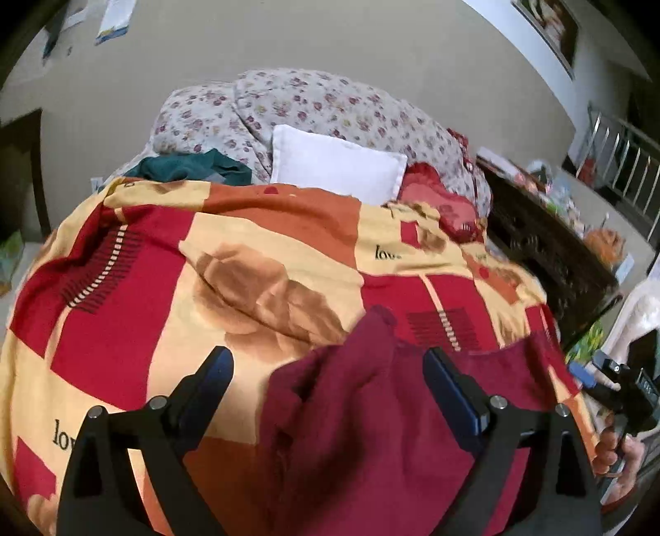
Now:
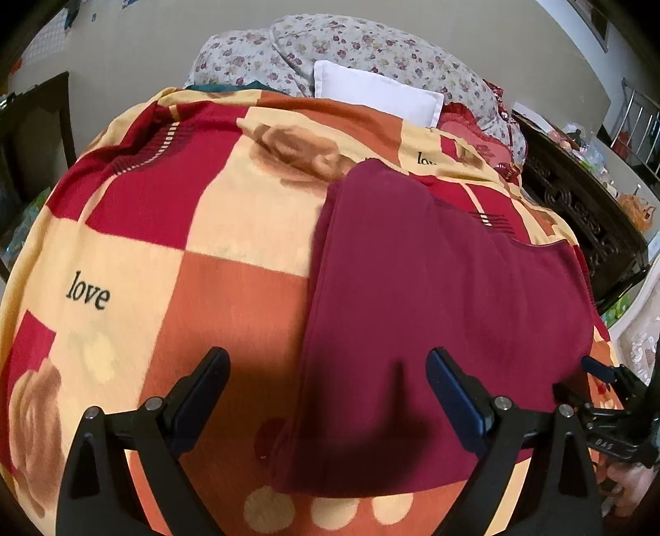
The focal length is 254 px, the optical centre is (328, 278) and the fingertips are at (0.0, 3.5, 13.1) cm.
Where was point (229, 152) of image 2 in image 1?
[174, 288]
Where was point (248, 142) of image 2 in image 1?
[191, 275]
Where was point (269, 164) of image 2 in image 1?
[213, 309]
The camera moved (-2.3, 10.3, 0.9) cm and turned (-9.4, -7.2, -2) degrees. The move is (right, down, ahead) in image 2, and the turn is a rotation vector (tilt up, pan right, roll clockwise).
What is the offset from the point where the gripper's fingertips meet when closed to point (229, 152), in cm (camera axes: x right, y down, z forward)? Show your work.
Match in image 1: (174, 288)
Lens distortion: too large to triangulate
Estimated depth ≈ 23.1 cm
Right of the camera ≈ -10.4 cm
Down from the camera ≈ -13.3 cm
Offset = (right, down, depth) - fingertips = (-10.4, -13.3, 23.1) - (0.0, 3.5, 13.1) = (-10.4, -16.8, 10.0) cm
If I closed now, would that point be between the fingertips? no
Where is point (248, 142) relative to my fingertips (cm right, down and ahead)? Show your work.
Match in image 1: (191, 275)
Lens distortion: too large to triangulate
Estimated depth ≈ 24.3 cm
Right of the camera ≈ -8.9 cm
Down from the camera ≈ -15.1 cm
Offset = (right, down, depth) - fingertips = (-8.9, -15.1, 24.3) - (0.0, 3.5, 13.1) = (-8.9, -18.6, 11.2) cm
If I closed now, would that point be between the fingertips? no
